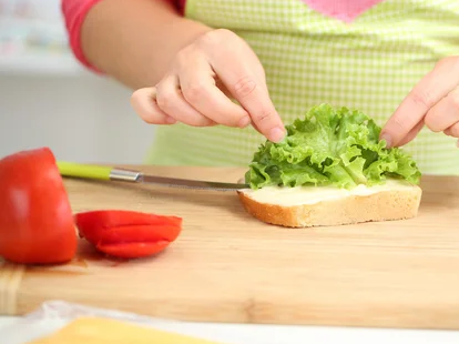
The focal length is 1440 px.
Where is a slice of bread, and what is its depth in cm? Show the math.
Pixel: (332, 204)
Opposite edges: (245, 206), (418, 202)
Apparent span = √((418 - 245)² + (206 - 202)²) = 173 px
Physical span ≈ 11.0 cm
Distance from the camera = focal length · physical span / apparent span = 1440 · 11.0 / 173 = 91.6 cm
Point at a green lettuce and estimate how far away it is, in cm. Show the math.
Pixel: (329, 153)
Opposite edges: (254, 155), (409, 155)
Apparent span = 409 - 254 = 155 px
Physical span ≈ 10.2 cm
Distance from the camera = focal length · physical span / apparent span = 1440 · 10.2 / 155 = 94.8 cm
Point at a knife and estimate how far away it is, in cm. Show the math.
Pixel: (141, 176)
Opposite edges: (59, 168), (247, 188)
Apparent span = √((247 - 59)² + (188 - 168)²) = 189 px
Physical span ≈ 13.2 cm
Distance from the camera = focal length · physical span / apparent span = 1440 · 13.2 / 189 = 100.6 cm
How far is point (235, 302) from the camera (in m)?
0.78
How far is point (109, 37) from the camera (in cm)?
106.6
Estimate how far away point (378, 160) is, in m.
0.95
